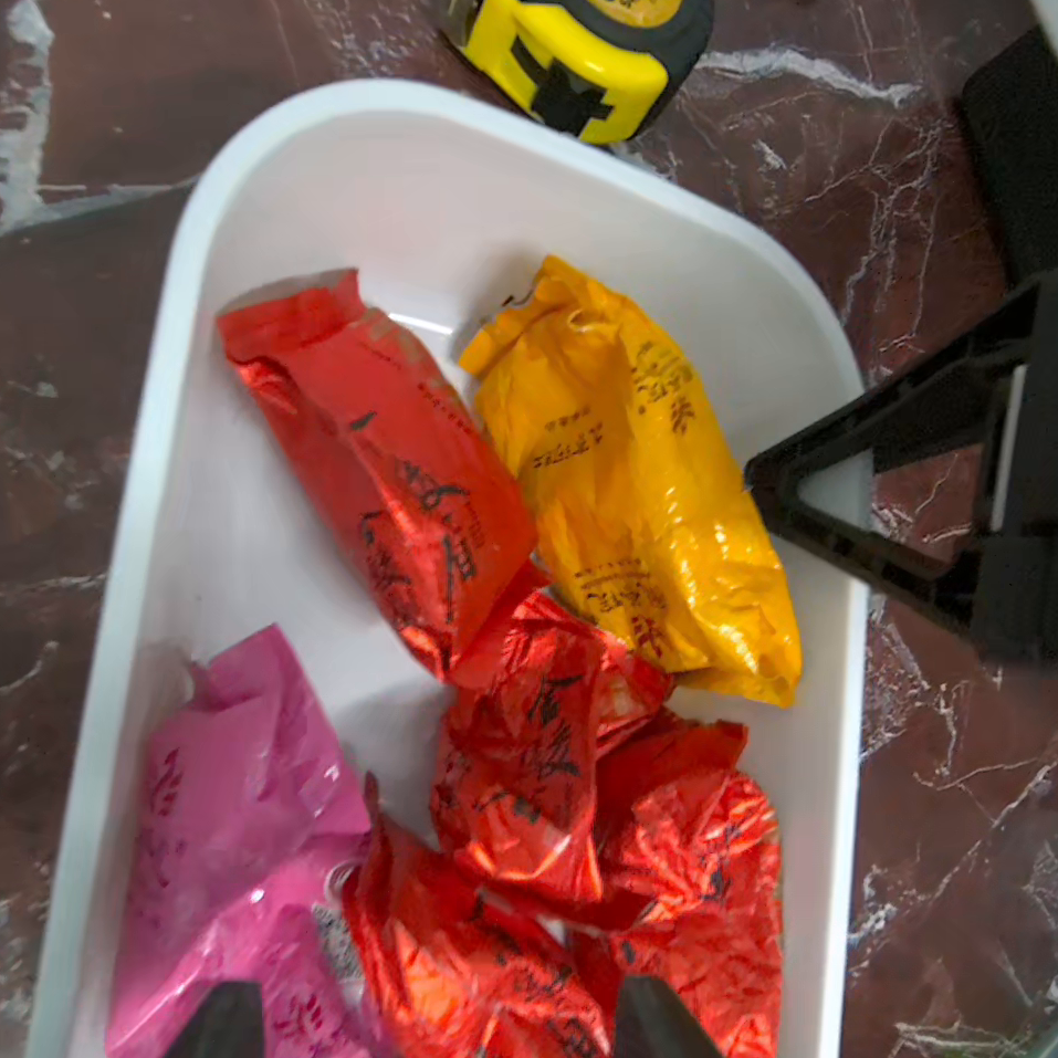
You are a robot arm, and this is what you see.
Question: After mirroring the image top-to-bottom, is the pink bag at 258,819 on the right or left side?
A: right B: left
Answer: B

Question: To find the pink bag at 258,819 in a copy of this photo flipped top-to-bottom, should you look on the right or left?
A: left B: right
Answer: A

